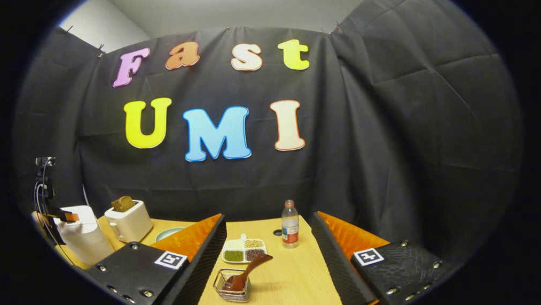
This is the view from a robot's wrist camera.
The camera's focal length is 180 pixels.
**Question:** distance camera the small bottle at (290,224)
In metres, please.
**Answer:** 0.551m

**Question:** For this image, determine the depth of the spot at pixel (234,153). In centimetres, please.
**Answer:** 91.4cm

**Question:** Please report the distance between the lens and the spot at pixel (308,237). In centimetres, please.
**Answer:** 61.4cm

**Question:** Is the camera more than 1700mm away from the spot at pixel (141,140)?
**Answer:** no

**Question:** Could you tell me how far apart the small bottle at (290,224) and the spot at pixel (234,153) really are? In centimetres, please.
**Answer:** 52.7cm

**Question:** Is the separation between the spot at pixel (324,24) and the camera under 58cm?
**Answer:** no

